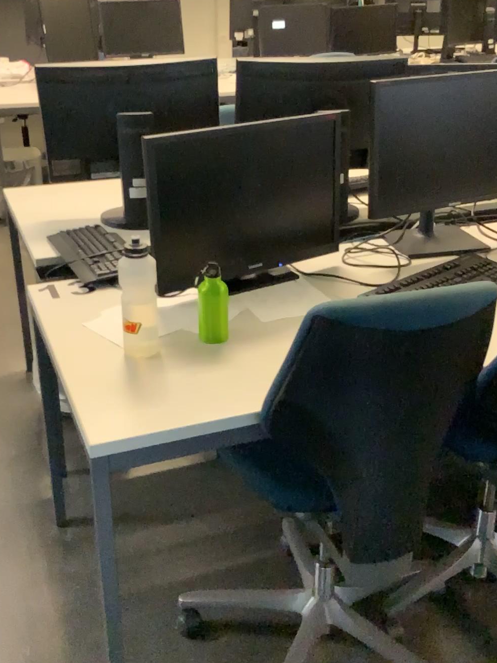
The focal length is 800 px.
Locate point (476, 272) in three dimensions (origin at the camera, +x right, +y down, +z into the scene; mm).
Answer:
(611, -156, 2140)

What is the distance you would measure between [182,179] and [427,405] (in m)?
0.81

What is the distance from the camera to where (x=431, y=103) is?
2137 millimetres

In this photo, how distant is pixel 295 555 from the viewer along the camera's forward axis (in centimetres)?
197

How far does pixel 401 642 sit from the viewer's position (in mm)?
1901

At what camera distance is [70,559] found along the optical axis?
2181mm

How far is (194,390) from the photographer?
155 centimetres

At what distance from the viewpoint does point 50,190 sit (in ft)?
9.10

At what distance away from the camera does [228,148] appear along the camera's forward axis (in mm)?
1897

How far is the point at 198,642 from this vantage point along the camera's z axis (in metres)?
1.92

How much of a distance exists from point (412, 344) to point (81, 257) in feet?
3.73

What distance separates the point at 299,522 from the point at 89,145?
1.29 m

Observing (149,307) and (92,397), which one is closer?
(92,397)

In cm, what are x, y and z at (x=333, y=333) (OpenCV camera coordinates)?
(14, 0, 129)

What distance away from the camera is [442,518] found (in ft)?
7.52

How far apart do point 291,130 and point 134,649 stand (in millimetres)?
1305

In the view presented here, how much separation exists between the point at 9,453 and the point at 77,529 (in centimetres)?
47

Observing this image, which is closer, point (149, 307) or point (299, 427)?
point (299, 427)

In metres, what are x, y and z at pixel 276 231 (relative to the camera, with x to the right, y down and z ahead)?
(0.07, -0.26, 2.05)

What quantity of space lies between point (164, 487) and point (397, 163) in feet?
3.86
